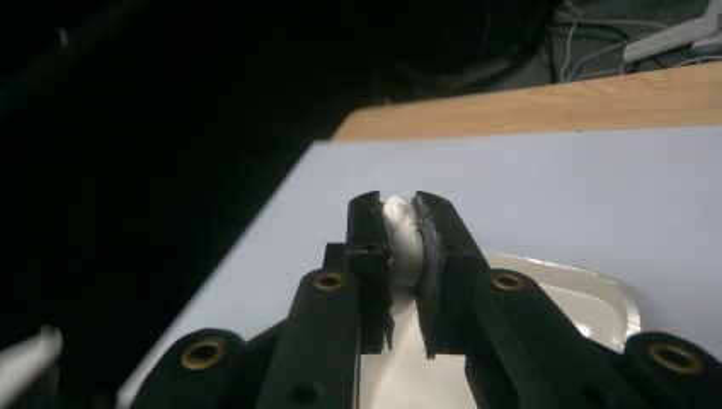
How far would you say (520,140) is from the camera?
1.162ft

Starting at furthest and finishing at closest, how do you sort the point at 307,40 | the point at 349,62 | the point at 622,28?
the point at 622,28 → the point at 349,62 → the point at 307,40

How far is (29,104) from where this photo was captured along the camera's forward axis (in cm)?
65.6

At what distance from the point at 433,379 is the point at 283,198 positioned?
35.7cm

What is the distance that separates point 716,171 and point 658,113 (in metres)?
0.089

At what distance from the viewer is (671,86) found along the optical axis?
319 millimetres

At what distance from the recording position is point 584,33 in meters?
1.478

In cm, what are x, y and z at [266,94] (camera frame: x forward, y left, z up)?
(96.3, 24.4, 28.5)

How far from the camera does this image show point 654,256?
0.746 feet

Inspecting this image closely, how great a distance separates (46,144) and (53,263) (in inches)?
8.61

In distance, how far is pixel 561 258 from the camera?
26.0cm

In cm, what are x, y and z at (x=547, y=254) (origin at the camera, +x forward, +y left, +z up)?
(26.7, -13.5, -3.7)

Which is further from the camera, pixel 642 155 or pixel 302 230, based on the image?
pixel 302 230

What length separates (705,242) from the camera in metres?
0.217

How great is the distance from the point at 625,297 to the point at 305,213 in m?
0.355

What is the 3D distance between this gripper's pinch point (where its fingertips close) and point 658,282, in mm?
202

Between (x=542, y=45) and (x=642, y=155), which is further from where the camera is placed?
(x=542, y=45)

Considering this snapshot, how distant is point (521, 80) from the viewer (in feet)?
4.951

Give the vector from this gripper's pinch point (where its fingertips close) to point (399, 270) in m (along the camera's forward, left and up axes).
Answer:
(-0.020, -0.001, -0.010)

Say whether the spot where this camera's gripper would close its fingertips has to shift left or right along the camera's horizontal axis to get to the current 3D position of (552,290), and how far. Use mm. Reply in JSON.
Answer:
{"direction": "right", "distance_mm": 119}

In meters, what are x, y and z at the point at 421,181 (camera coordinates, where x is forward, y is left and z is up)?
(0.396, -0.065, 0.024)

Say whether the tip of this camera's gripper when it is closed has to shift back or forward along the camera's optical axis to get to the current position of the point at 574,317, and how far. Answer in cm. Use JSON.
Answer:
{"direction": "forward", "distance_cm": 11.6}

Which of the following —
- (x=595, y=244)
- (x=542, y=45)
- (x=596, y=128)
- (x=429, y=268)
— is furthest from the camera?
(x=542, y=45)

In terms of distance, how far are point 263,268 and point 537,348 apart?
1.423 feet

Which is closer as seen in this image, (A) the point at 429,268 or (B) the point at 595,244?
(A) the point at 429,268

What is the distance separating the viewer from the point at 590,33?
4.807ft
